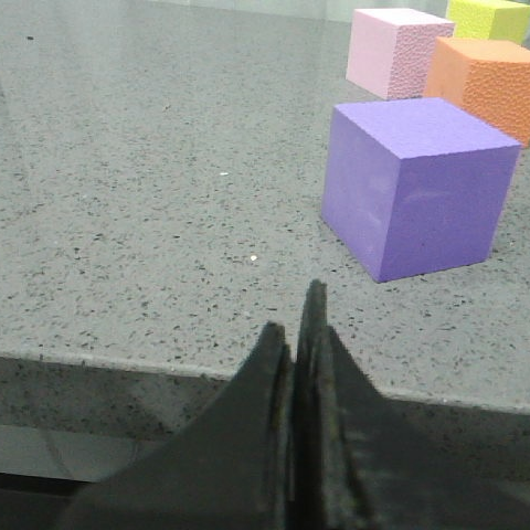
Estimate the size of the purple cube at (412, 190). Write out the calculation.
Real size ≈ 8.3 cm
Endpoints: (325, 182), (505, 199)
Apparent size = √((505 - 325)² + (199 - 182)²) = 181 px
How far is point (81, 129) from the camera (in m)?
0.348
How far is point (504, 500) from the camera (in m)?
0.061
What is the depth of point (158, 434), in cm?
19.8
